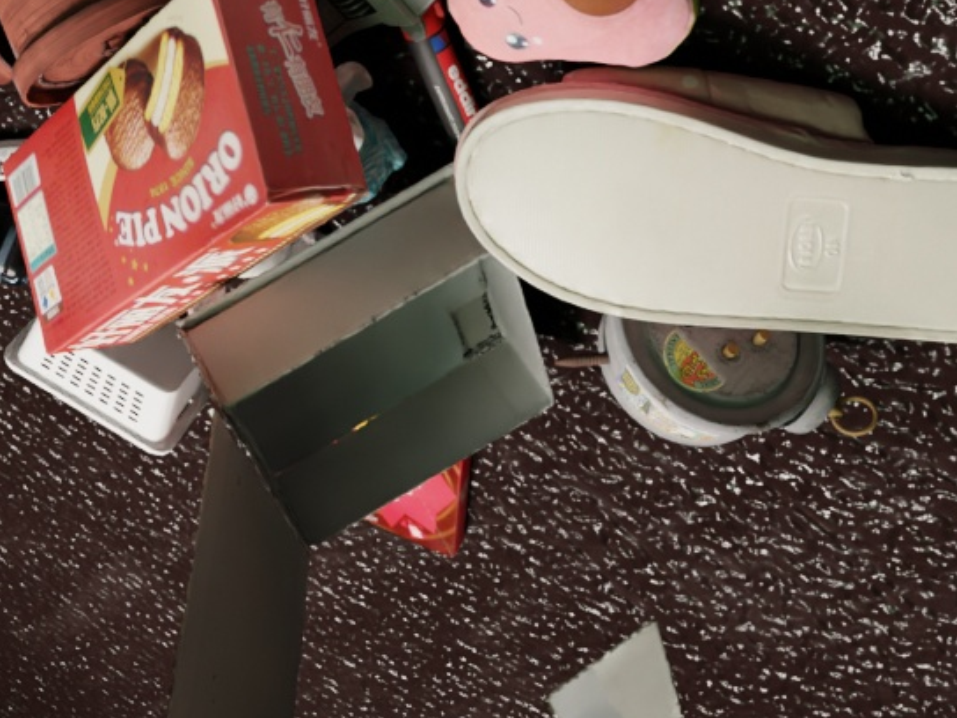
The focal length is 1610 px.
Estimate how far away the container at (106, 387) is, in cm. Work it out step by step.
Edge pixels: (21, 330), (187, 430)
Actual size ≈ 12.8 cm
Apparent size = √((187 − 21)² + (430 − 330)²) = 194 px
Distance = focal length × actual size / apparent size = 1610 × 12.8 / 194 = 106.2 cm
